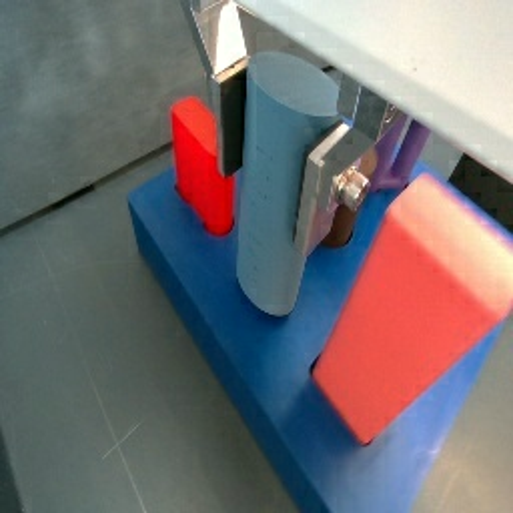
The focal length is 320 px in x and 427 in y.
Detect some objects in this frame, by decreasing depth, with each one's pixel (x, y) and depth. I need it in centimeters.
- purple plastic piece: [387, 175], 25.9 cm
- brown cylinder: [343, 223], 21.4 cm
- bright red block: [199, 181], 20.9 cm
- blue base board: [263, 363], 18.2 cm
- bright red block: [435, 279], 9.8 cm

